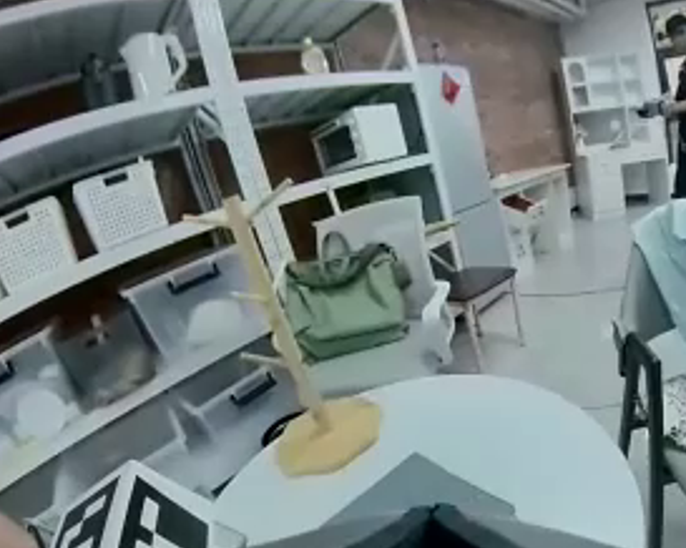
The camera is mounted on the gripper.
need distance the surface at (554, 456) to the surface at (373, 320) 0.96 metres
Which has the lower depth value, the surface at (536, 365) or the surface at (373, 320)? the surface at (373, 320)
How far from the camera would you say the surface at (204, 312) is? 1.34 metres
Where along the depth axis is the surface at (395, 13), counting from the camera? 1.75 metres
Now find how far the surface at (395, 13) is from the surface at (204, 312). 1.65 metres
